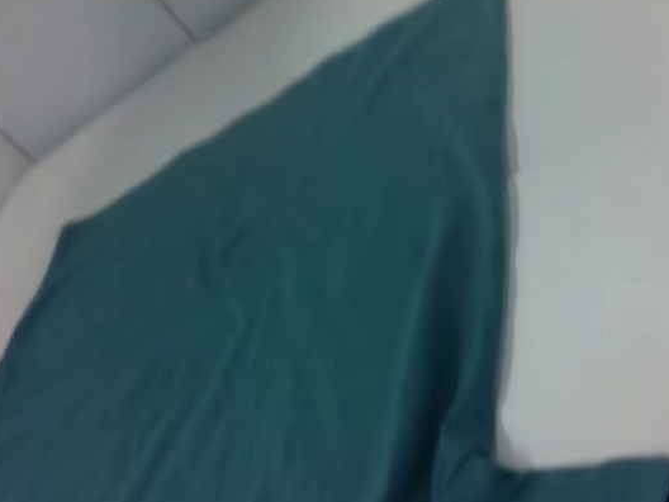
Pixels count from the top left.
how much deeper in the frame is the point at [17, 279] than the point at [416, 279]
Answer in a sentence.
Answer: Compared with the point at [416, 279], the point at [17, 279] is farther from the lens by 0.481 m.
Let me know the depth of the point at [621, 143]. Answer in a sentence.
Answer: Looking through the camera, the point at [621, 143] is about 0.361 m away.
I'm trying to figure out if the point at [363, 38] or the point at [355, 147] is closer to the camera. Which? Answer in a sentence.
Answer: Of the point at [363, 38] and the point at [355, 147], nearest the camera position is the point at [355, 147].
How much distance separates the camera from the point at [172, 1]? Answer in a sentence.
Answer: Relative to the camera, the point at [172, 1] sits at a depth of 1.015 m.
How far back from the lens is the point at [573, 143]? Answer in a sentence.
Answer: The point at [573, 143] sits 0.383 m from the camera.
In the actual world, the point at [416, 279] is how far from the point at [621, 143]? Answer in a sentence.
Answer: The distance of the point at [416, 279] from the point at [621, 143] is about 0.116 m.
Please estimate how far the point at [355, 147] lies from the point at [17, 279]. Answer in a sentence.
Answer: Measured point to point, the point at [355, 147] and the point at [17, 279] are 0.511 m apart.
